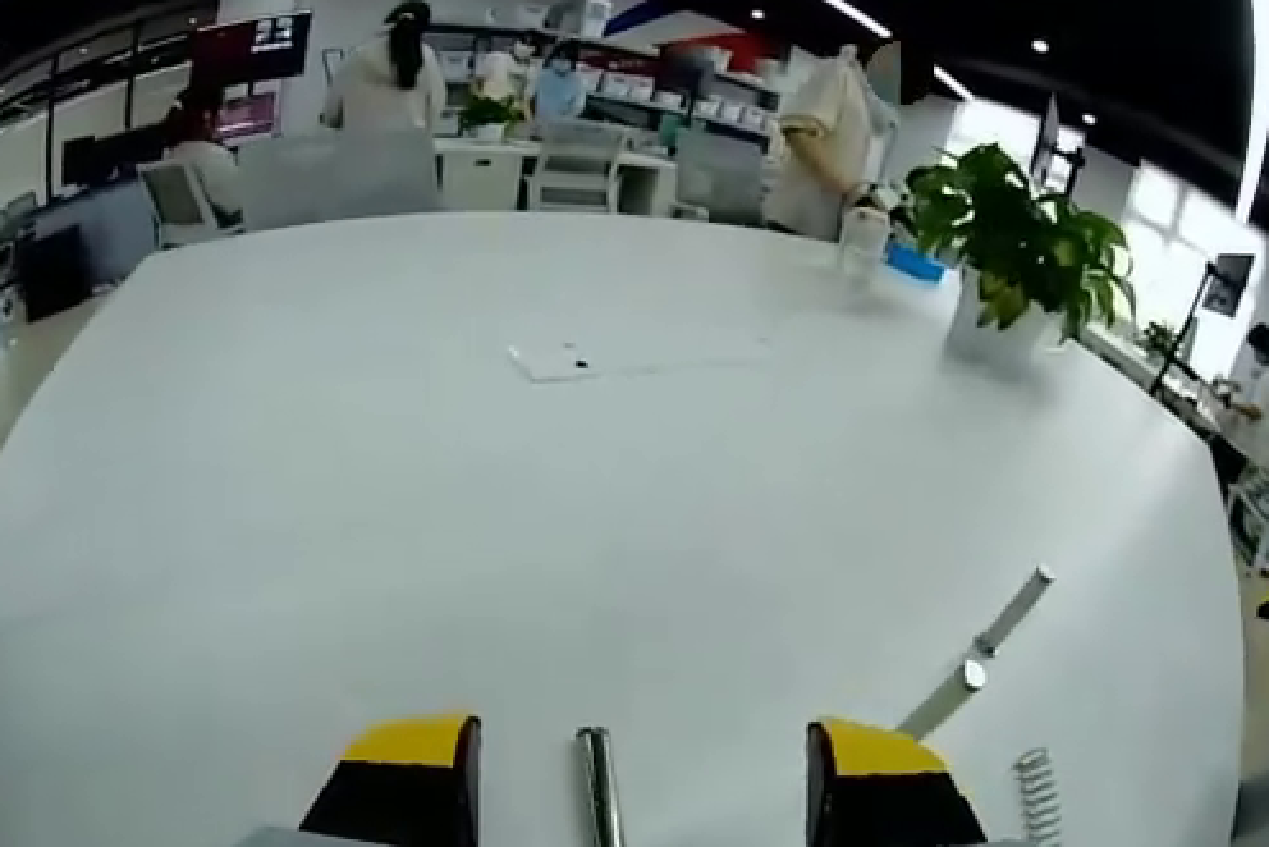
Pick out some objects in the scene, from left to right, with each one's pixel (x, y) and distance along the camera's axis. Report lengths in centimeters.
1. gray office chair: [315, 177]; 77.6 cm
2. green potted plant: [484, 118]; 268.7 cm
3. gray office chair: [576, 170]; 254.1 cm
4. gray office chair: [720, 177]; 217.6 cm
5. green potted plant: [1029, 262]; 56.5 cm
6. silver metal pin: [1037, 584]; 21.3 cm
7. computer monitor: [1047, 139]; 130.4 cm

